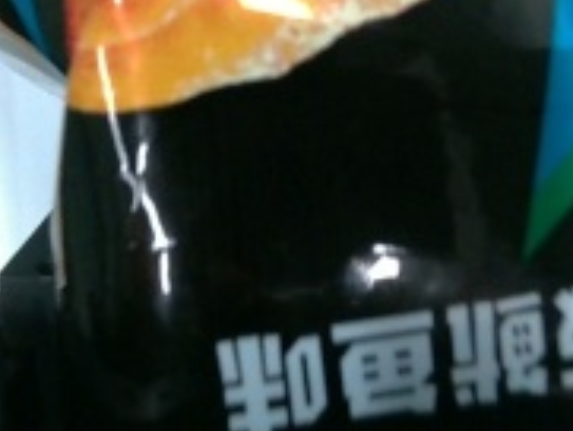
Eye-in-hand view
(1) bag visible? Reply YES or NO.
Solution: YES
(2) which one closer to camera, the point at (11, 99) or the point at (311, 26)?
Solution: the point at (311, 26)
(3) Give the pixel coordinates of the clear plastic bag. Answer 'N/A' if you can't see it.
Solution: N/A
